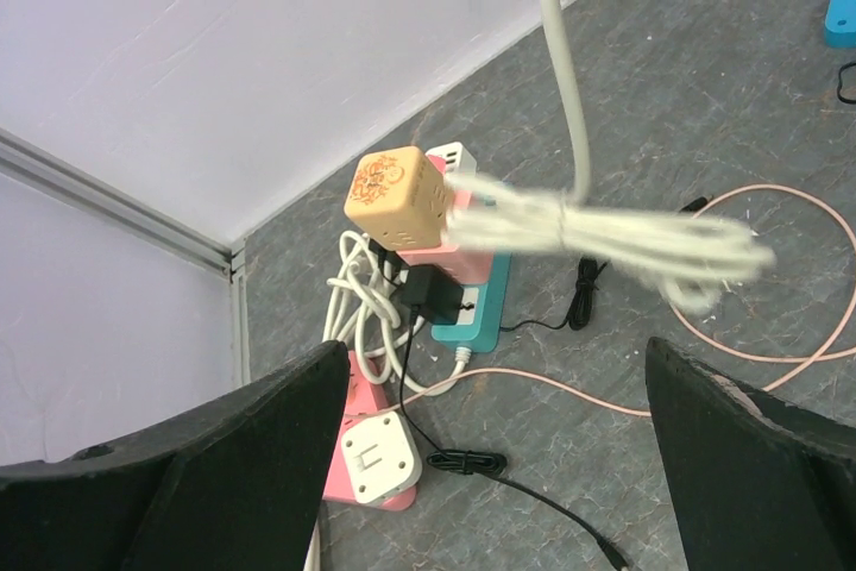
### To tap the white adapter seen at (x=379, y=446) on the edge nearest to the gripper, which edge should the gripper aim for, left or right as seen by the camera?
right

### Would a rule saying the gripper must be to the right of the white adapter seen at (x=379, y=446), in the camera's view, be satisfied?
yes

